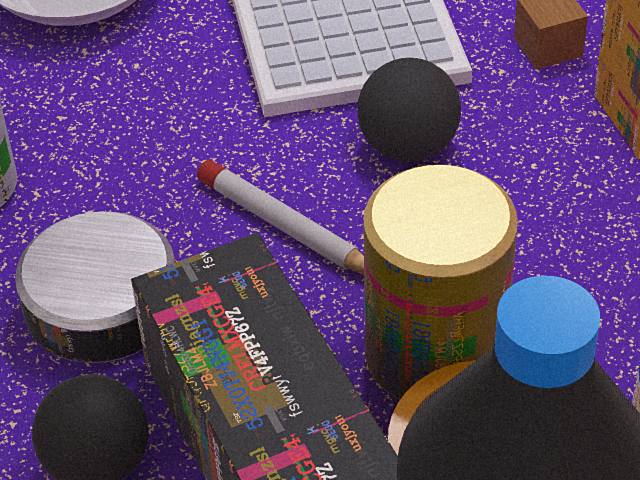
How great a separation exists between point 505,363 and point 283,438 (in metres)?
0.279

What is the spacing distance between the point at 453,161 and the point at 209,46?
0.184 metres

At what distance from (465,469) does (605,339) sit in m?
0.380

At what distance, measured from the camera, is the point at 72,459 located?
2.553 feet

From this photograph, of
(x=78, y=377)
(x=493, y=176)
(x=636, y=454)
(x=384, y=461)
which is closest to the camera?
(x=636, y=454)

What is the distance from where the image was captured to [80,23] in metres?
1.035

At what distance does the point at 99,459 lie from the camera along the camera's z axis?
0.779 m

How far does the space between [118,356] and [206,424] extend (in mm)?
118

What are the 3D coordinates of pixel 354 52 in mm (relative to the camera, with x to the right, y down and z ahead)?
(21, -115, 1008)

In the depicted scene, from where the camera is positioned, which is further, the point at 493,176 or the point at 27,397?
the point at 493,176

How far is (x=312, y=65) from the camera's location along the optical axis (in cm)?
100.1

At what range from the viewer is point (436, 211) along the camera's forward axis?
0.786 meters

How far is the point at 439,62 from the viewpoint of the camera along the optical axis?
39.50 inches

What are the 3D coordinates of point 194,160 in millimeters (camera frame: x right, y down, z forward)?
(-74, -47, 972)

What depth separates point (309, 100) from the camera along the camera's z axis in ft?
3.250

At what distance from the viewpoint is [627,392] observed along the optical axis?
84.7cm

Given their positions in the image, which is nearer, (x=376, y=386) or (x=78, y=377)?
(x=78, y=377)
